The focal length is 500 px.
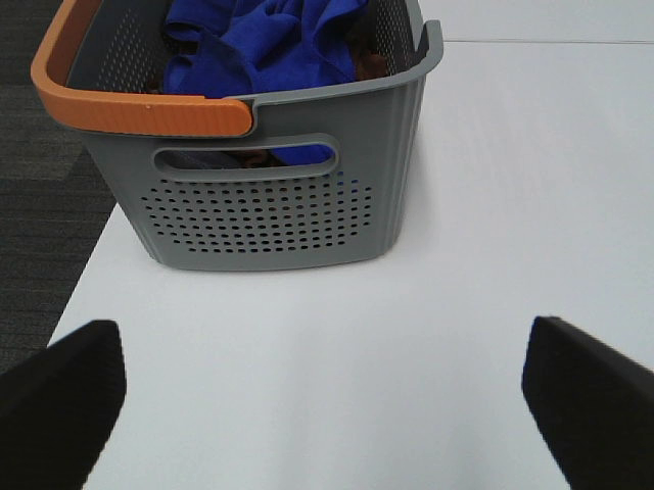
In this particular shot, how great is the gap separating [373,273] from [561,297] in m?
0.16

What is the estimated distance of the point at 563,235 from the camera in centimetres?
46.2

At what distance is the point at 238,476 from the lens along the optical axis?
342 millimetres

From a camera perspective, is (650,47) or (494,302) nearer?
(494,302)

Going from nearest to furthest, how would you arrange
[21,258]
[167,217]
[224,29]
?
[167,217]
[224,29]
[21,258]

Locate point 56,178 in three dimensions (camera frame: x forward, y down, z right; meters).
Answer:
(1.596, -0.140, -0.842)

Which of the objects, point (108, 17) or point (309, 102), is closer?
point (309, 102)

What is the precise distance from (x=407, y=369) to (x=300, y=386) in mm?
82

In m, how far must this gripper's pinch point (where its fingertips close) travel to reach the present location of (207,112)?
0.21

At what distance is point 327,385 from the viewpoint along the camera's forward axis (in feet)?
1.25

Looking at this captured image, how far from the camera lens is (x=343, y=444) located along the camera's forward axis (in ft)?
1.15

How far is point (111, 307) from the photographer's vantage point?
0.43 m

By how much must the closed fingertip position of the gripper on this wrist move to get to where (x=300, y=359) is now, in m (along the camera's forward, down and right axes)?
(0.273, 0.075, -0.019)

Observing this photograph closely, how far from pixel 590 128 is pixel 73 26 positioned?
0.51 m

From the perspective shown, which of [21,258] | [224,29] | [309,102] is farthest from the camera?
[21,258]

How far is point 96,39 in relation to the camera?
39.6cm

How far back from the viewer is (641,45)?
0.66 meters

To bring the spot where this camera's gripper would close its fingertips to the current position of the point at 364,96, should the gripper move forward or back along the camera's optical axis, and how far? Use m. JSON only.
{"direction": "forward", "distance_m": 0.181}

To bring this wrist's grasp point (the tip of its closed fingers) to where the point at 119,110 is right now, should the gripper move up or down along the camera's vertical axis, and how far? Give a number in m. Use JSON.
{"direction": "up", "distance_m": 0.098}

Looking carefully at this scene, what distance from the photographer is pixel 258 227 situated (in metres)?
0.39

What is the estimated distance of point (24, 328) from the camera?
4.077 feet

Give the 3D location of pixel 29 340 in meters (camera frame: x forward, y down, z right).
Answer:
(1.220, 0.282, -0.709)

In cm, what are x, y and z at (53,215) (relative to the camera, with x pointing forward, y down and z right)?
(148.7, -2.0, -79.3)

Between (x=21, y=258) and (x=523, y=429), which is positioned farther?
(x=21, y=258)

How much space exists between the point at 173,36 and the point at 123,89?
0.14 metres

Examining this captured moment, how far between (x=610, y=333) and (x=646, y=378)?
354mm
